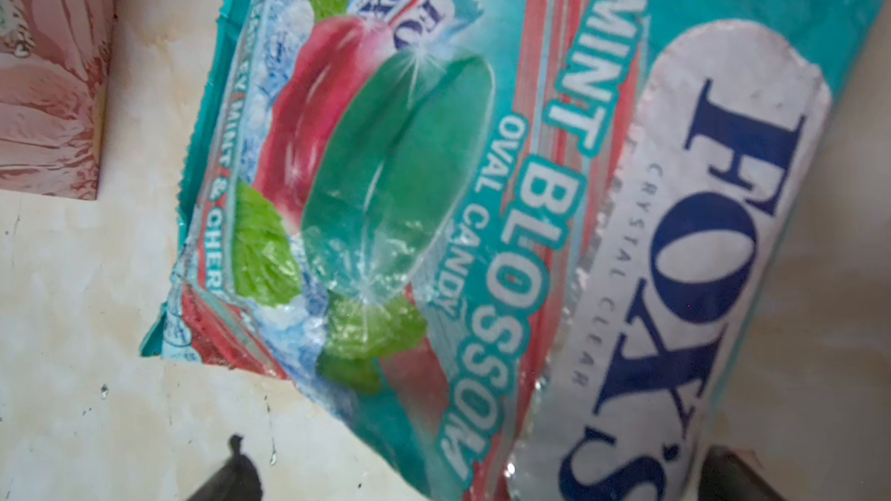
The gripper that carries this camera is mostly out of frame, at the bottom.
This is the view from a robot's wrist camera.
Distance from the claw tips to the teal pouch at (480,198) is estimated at five centimetres.
